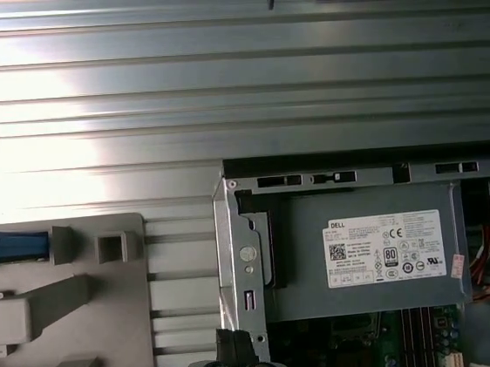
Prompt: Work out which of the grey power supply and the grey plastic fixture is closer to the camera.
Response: grey power supply

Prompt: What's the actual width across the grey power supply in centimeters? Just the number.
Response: 7.7

